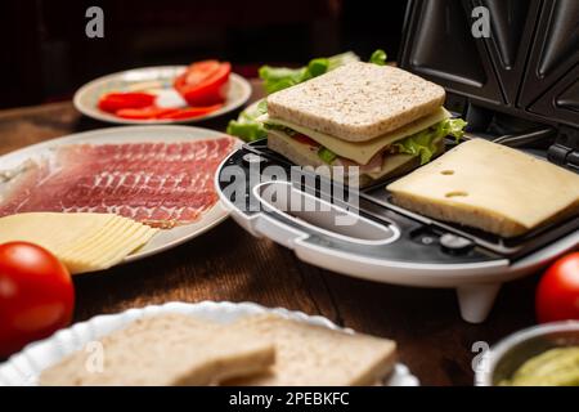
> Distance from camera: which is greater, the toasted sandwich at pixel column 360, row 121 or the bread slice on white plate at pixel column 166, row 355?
The toasted sandwich.
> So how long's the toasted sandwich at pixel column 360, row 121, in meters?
About 0.122 m.
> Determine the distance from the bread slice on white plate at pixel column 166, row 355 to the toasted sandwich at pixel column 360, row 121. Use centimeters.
About 19.2 cm.
